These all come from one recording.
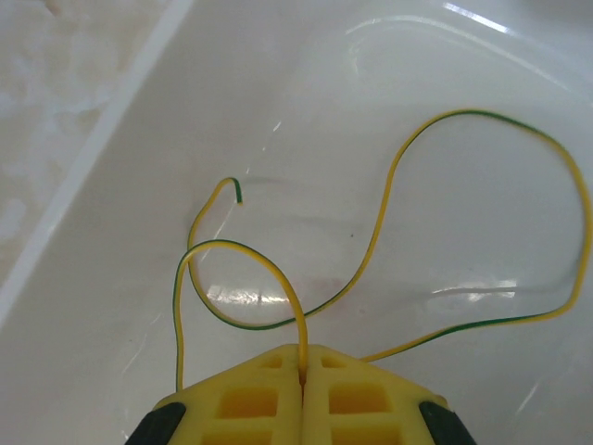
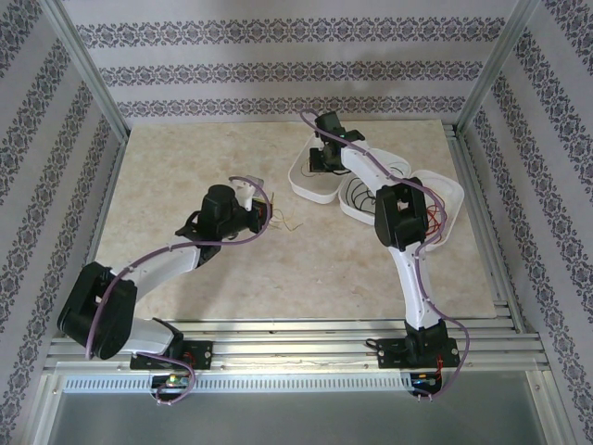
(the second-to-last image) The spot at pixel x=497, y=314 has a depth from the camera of 0.13 metres.
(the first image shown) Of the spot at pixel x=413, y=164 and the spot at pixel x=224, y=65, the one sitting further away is the spot at pixel x=413, y=164.
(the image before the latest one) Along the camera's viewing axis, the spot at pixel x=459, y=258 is 0.13 metres out.
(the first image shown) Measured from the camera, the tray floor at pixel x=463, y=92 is 0.13 metres away.
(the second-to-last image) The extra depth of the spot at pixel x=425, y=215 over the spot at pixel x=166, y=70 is 0.04 metres.
